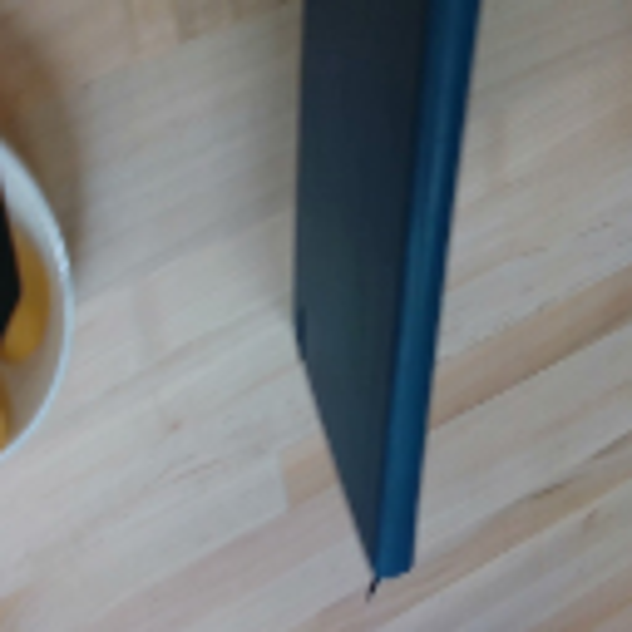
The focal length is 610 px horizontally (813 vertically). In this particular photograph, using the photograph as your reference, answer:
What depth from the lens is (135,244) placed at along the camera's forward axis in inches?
12.47

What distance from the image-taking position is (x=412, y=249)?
194 mm

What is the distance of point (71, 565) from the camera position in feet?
1.180

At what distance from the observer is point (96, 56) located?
0.929 feet

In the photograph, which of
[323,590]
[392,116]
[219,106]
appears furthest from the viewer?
[323,590]

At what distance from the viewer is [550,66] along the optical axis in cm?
34.1

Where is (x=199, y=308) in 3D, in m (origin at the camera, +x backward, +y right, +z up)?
(-0.338, -0.065, 0.002)

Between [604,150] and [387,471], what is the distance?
0.237 meters

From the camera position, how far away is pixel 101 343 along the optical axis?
32.7cm

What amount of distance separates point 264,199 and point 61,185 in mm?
99

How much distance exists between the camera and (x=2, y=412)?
274mm

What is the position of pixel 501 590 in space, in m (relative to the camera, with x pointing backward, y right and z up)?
(-0.468, 0.140, -0.157)

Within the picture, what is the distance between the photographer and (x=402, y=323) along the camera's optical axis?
0.203 meters

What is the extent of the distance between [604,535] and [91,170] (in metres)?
0.423

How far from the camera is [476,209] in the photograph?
0.357 metres

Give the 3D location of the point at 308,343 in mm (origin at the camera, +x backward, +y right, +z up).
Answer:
(-316, -4, -11)

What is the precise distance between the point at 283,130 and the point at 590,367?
9.81 inches

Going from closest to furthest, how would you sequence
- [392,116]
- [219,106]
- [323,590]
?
[392,116] < [219,106] < [323,590]

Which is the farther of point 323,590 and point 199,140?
point 323,590

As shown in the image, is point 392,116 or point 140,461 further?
point 140,461

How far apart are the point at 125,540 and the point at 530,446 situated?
27.3 cm

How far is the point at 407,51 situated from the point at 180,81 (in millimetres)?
148

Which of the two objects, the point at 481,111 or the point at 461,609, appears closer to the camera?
the point at 481,111
